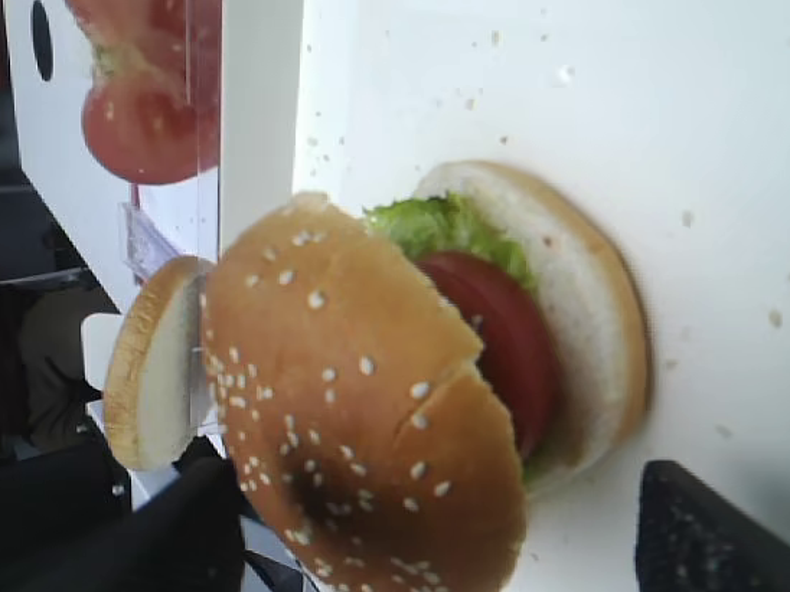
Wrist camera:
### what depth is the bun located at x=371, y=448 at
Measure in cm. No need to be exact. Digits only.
11

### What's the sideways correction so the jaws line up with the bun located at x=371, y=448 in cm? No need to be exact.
1 left

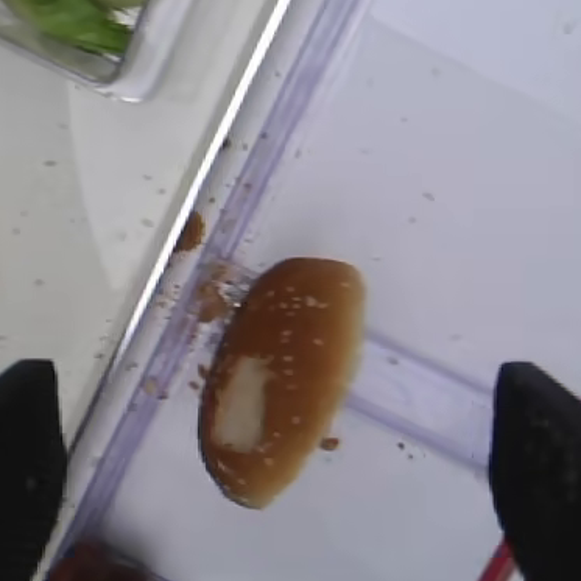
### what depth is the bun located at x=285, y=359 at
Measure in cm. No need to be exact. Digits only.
24

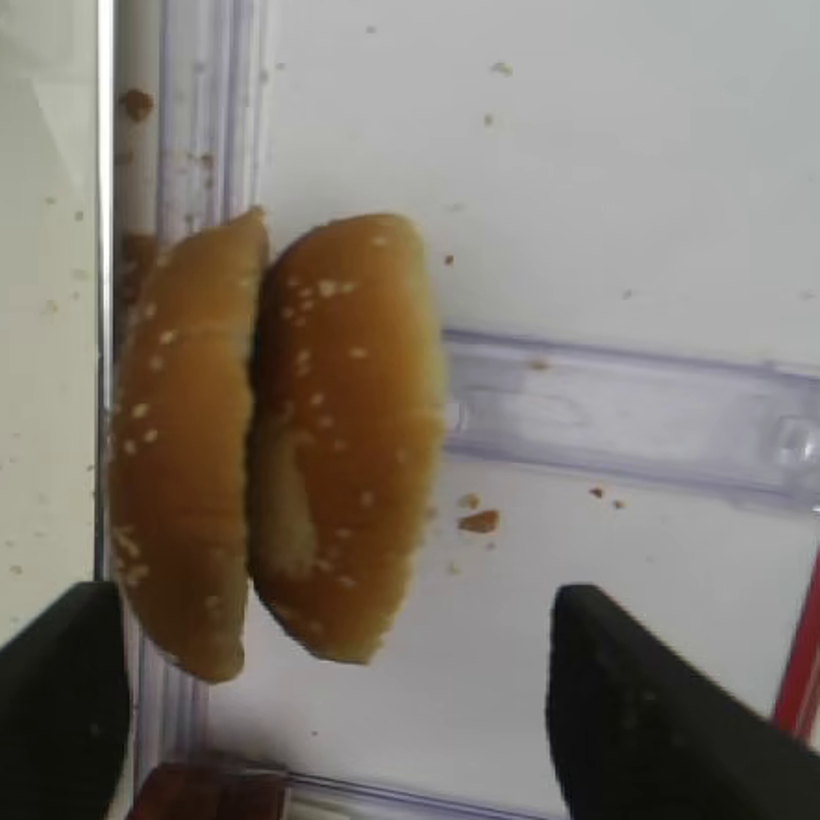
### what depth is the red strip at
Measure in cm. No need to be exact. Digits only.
25

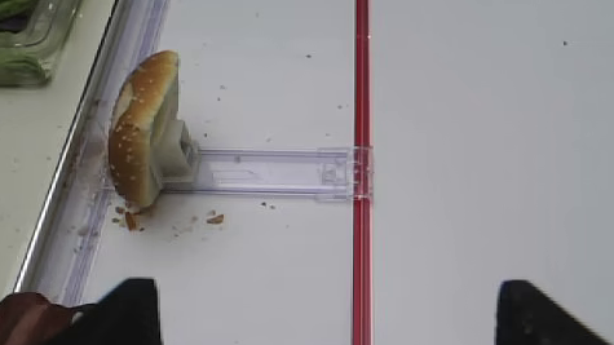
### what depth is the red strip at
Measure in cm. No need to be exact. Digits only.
37

